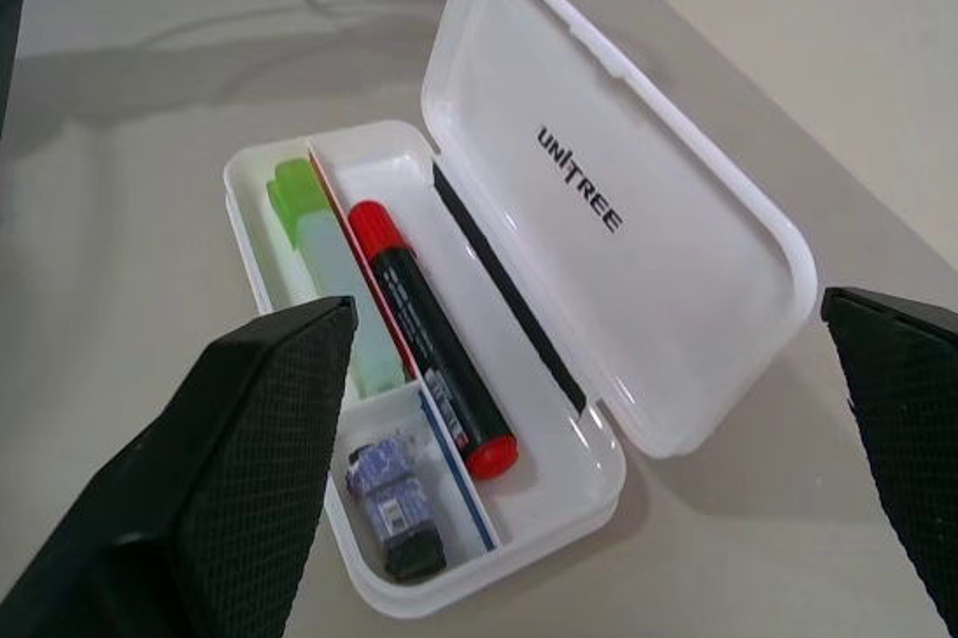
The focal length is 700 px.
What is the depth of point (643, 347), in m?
0.22
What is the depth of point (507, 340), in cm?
25.1
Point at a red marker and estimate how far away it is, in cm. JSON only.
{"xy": [470, 412], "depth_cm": 21.7}
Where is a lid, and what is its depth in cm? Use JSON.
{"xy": [661, 270], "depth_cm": 21.1}
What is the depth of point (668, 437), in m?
0.22
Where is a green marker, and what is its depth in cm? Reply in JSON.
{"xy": [298, 202], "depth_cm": 26.8}
